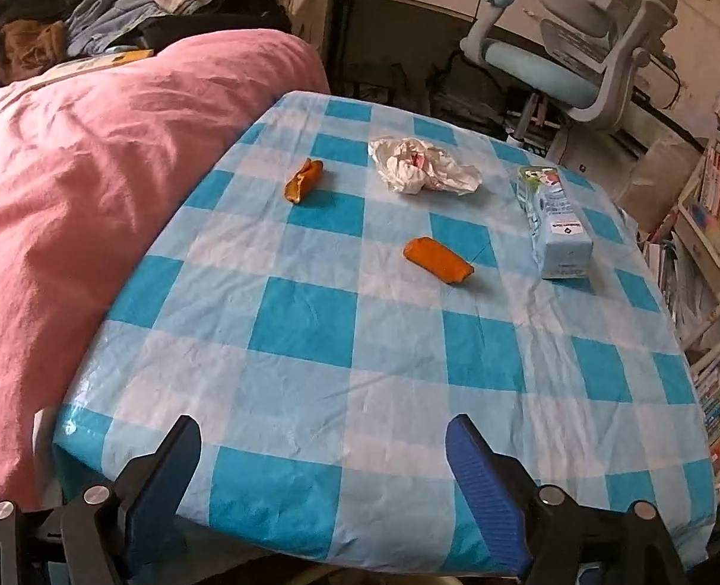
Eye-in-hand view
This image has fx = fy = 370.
The spot at (495, 504) is how far from the camera? Use inches. Leave out the unit.
Answer:
2.9
Let me know the depth of the spot at (602, 249). Use inches. Leave out the unit.
Answer:
13.6
Can you tell if the spot at (40, 214) is closer to the camera than the spot at (339, 142)?
Answer:
Yep
Tell me how far into the scene the spot at (420, 112) sits, measured from the camera. Use inches. Leave out the unit.
Answer:
50.7
Along the viewing direction, how far away is the spot at (209, 366)? Use inches. Leave out the unit.
Answer:
6.7
How far is the spot at (94, 164) from me, looking through this camera? Use inches. Leave out the unit.
Answer:
8.3
